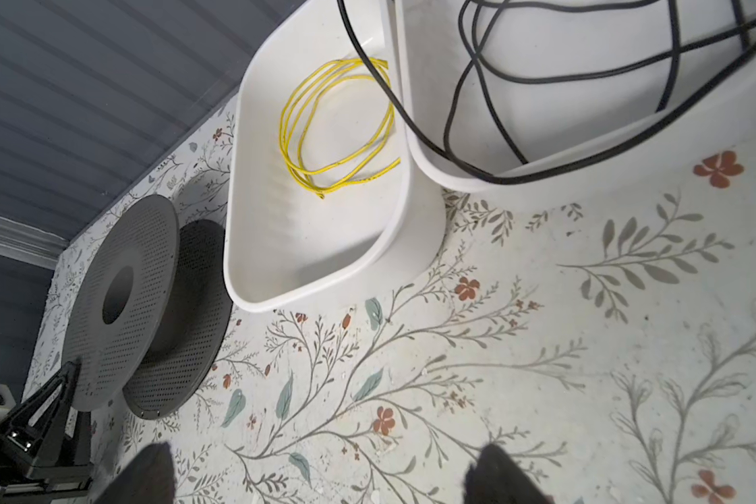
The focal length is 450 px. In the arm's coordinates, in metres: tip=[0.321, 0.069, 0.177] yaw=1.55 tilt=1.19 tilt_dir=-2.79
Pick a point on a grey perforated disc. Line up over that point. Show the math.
Grey perforated disc: pixel (127, 326)
Spot straight below the gripper: (574, 495)
Offset right in the picture ≈ -0.324 m
Offset up in the picture ≈ 0.133 m
Picture right, in the arm's axes = (cos(yaw), sin(yaw)) = (cos(1.55), sin(1.55)) = (0.021, 1.000)
Picture up, in the arm's axes = (-sin(yaw), cos(yaw)) = (-1.000, 0.021)
Move = offset right * picture right + offset up * picture up = -0.324 * (0.021, 1.000) + 0.133 * (-1.000, 0.021) = (-0.140, -0.321) m
New position = tip + move = (0.321, 0.069) + (-0.140, -0.321) = (0.181, -0.252) m
Distance to move = sqrt((-0.140)^2 + (-0.321)^2) = 0.350 m
Lined up before moving (within 0.02 m)? 0.350 >= 0.02, so no
